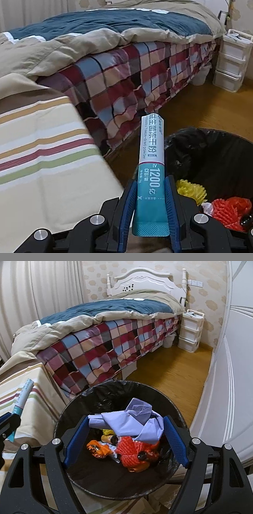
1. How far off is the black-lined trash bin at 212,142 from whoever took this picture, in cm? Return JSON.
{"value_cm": 33.1}
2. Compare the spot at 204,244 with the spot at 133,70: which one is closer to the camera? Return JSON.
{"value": "spot at 204,244"}
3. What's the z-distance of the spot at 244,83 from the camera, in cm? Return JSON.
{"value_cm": 173.9}
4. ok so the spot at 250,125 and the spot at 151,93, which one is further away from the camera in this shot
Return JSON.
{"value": "spot at 250,125"}
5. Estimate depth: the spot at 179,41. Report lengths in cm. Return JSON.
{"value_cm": 81.8}
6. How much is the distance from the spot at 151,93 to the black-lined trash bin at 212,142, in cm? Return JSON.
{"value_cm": 52.5}
